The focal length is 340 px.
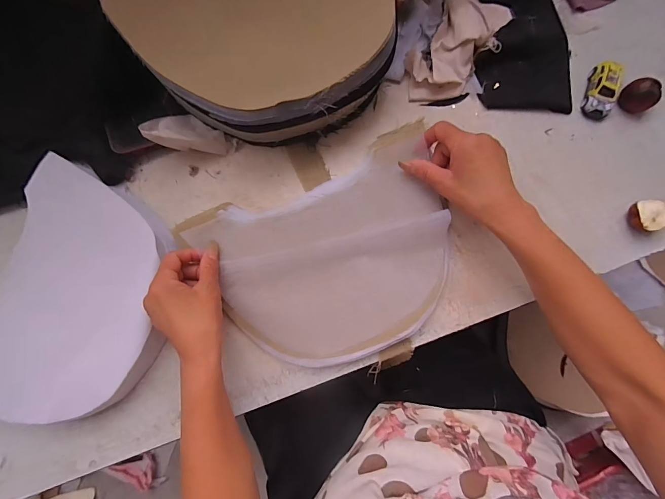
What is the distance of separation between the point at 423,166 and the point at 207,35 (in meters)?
0.276

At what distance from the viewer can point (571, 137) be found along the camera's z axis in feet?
1.287

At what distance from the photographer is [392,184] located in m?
0.374

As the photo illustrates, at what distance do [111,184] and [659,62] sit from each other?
2.222 feet

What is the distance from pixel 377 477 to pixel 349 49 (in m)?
0.497

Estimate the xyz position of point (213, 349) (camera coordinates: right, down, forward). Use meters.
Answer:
(-0.111, 0.093, 0.314)

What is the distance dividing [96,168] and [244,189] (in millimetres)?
174

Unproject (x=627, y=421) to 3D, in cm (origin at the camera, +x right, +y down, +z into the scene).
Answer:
(24.8, 14.4, 28.3)

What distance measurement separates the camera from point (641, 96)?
37.2 cm

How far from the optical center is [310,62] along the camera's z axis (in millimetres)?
423

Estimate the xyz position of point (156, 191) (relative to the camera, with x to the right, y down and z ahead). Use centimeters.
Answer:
(-21.3, -7.0, 40.8)

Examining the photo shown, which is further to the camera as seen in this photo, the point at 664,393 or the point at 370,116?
the point at 370,116

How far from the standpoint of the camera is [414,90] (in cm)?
40.6

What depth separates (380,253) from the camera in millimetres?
370

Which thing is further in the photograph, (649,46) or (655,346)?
(649,46)

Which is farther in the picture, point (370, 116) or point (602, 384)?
point (370, 116)

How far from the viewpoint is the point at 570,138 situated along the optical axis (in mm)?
392

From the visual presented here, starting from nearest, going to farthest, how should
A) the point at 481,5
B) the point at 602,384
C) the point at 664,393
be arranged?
the point at 664,393 → the point at 602,384 → the point at 481,5

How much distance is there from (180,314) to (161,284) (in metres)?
0.034

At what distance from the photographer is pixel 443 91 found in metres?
0.401

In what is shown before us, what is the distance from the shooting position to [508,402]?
0.425 m

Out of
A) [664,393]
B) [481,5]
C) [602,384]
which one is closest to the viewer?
[664,393]

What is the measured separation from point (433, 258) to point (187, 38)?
35.8 cm
